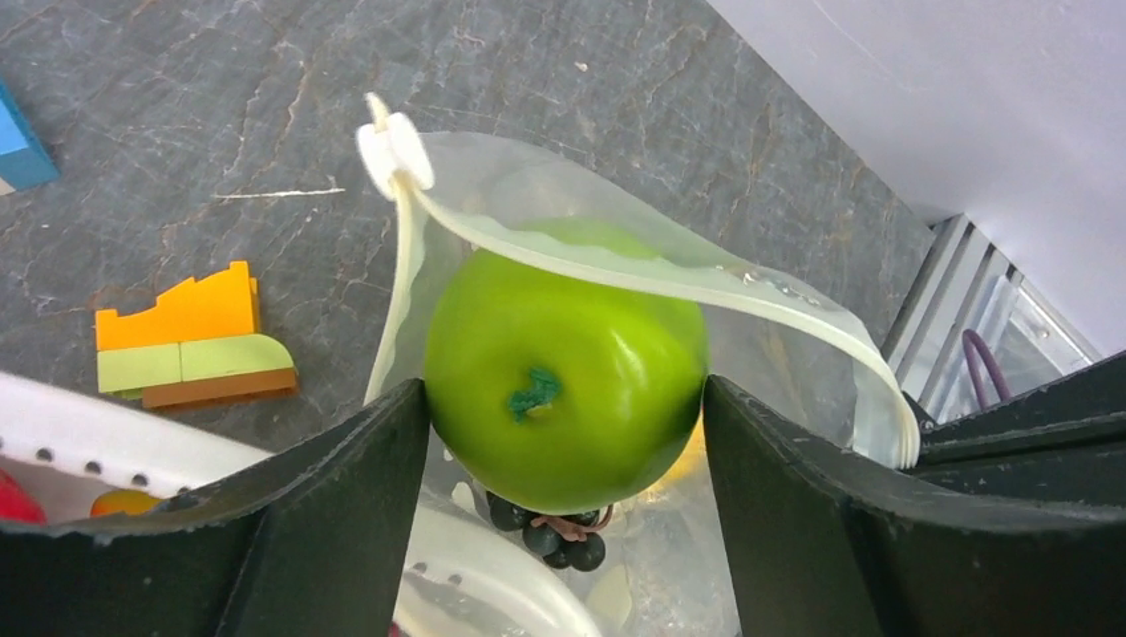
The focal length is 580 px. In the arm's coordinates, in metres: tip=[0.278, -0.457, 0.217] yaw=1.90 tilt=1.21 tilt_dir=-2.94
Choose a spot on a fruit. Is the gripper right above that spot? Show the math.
Fruit: at (564, 368)
Spot straight below the gripper: (564, 391)
Offset right in the image ≈ -0.009 m
Offset up in the image ≈ 0.000 m
Image right, in the arm's axes = (cos(yaw), sin(yaw)) = (cos(1.90), sin(1.90)) = (-0.323, 0.946)
Image up, in the arm's axes = (-sin(yaw), cos(yaw)) = (-0.946, -0.323)
Move = offset right × image right + offset up × image up = -0.009 × (-0.323, 0.946) + 0.000 × (-0.946, -0.323) = (0.003, -0.009) m
New position = tip + move = (0.278, -0.457) + (0.003, -0.009) = (0.281, -0.466) m
Length of the move = √(0.003² + (-0.009)²) = 0.009 m
Lined up (within 0.02 m)? 0.009 < 0.02, so yes
